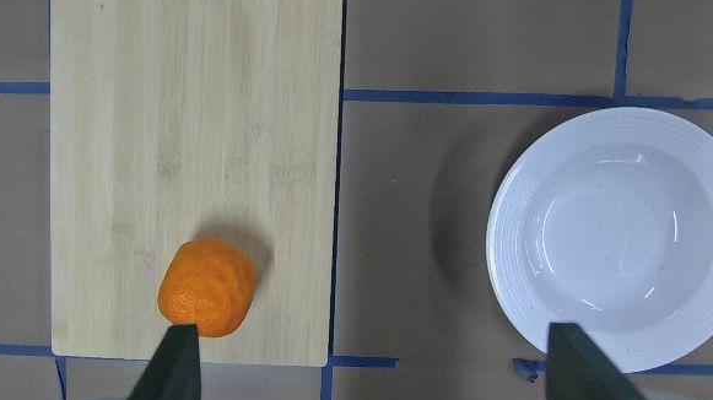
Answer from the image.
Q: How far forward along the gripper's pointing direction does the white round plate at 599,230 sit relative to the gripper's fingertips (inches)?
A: 12.9in.
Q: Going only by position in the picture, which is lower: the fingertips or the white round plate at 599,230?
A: The fingertips.
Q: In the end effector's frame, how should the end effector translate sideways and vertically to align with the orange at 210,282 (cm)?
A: Left by 9.9cm, then down by 8.4cm.
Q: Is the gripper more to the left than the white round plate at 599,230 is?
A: Yes.
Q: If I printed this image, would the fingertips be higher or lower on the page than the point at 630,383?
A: Higher.
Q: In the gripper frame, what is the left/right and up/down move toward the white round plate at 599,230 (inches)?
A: Right by 8.9in, then down by 2.4in.
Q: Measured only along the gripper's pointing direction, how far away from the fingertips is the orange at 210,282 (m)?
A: 0.264m.
